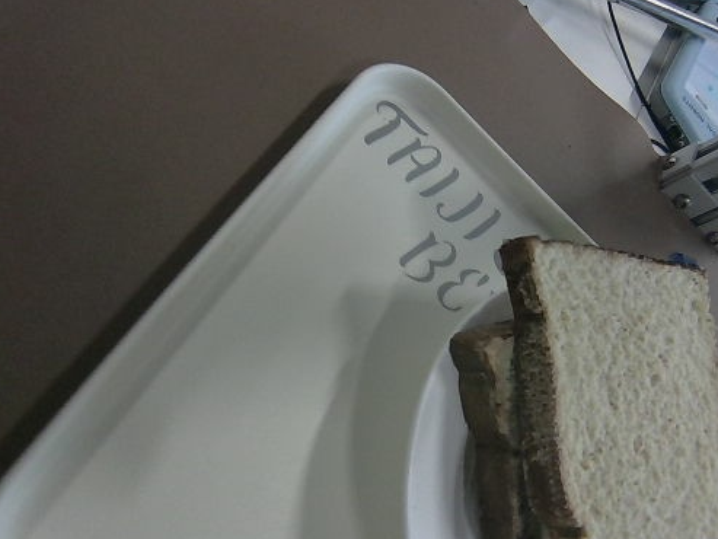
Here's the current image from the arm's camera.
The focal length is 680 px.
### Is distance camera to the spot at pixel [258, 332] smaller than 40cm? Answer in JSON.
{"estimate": true}

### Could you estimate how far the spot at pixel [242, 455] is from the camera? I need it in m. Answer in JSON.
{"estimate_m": 0.225}

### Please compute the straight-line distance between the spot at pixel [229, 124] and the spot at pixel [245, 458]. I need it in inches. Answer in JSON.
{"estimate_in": 4.9}

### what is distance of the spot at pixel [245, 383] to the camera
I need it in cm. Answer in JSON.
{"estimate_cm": 23.4}

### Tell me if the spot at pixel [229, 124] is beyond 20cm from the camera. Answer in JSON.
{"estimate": true}

